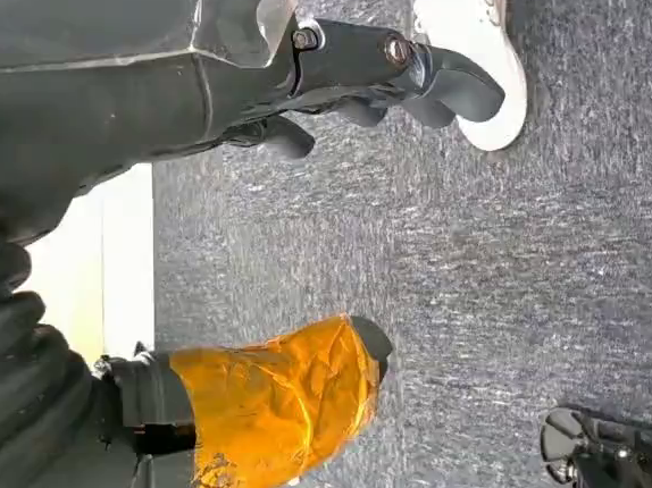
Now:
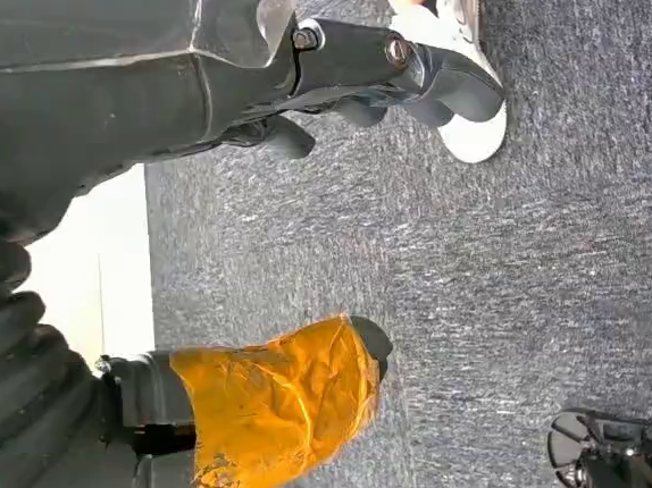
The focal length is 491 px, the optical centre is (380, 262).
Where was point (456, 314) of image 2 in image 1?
[458, 302]
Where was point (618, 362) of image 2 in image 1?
[618, 363]
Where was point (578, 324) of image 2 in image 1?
[582, 322]
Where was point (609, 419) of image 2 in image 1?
[604, 418]
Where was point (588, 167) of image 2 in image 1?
[607, 164]
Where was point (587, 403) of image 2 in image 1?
[583, 401]
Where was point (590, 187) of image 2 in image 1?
[606, 185]
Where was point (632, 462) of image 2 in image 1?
[623, 463]
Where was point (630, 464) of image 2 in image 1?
[622, 465]
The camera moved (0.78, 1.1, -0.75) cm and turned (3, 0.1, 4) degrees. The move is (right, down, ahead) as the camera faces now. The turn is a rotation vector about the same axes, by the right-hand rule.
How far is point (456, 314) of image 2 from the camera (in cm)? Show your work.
Same point in image 1: (458, 302)
Lens distortion: small
With the camera's turn undone = (458, 302) rotated by (-3, -0.1, -4) degrees = (461, 322)
Parallax in y = 322 - 314 = 8 px, too small to triangulate
Estimated depth ≈ 72.5 cm
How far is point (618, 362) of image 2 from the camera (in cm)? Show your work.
Same point in image 1: (618, 363)
Lens distortion: small
With the camera's turn undone = (618, 363) rotated by (-3, -0.1, -4) degrees = (627, 373)
Parallax in y = 373 - 362 = 11 px
Pixels from centre = 373 - 262 = 111 px
Depth = (focal length · move down - pixels from centre · move ahead) / parallax = (491 · 1.1 - 111 · (-0.75)) / 11 = (540.1 - (-83.25)) / 11 = 623.35 / 11 = 56.7 cm
